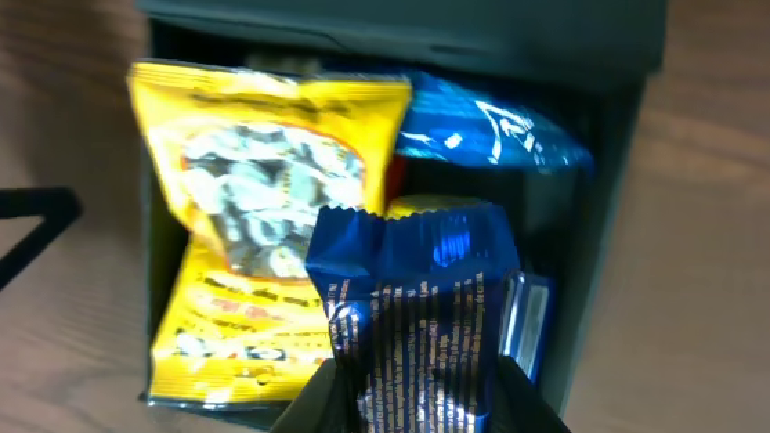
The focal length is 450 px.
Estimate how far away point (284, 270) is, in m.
0.203
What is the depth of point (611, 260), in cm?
24.5
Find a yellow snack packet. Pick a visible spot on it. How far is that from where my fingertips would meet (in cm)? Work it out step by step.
Where the fingertips would meet: at (409, 392), depth ~ 9.5 cm
Yellow snack packet: at (271, 144), depth ~ 19.1 cm
Forward = object depth - fingertip depth = 19.1 - 9.5 = 9.6 cm
Right of the fingertips ~ -5.9 cm
Down from the fingertips ~ -7.0 cm
Distance = sqrt(forward**2 + right**2 + down**2) = sqrt(9.6**2 + (-5.9)**2 + (-7.0)**2) = 13.3 cm
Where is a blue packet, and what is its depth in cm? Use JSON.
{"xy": [407, 273], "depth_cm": 7.8}
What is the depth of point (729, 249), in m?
0.233
